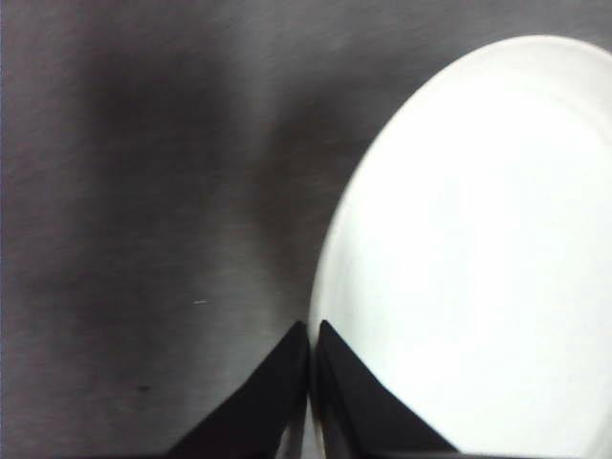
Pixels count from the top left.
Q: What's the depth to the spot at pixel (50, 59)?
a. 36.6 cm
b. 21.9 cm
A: b.
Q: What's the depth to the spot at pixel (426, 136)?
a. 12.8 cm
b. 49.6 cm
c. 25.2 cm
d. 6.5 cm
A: a.
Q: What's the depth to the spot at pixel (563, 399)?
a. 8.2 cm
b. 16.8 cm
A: b.
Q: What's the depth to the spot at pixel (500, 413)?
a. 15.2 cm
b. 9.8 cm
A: a.
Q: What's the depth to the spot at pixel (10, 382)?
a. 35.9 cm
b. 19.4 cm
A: b.
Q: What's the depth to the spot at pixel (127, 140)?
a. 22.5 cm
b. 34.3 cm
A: a.
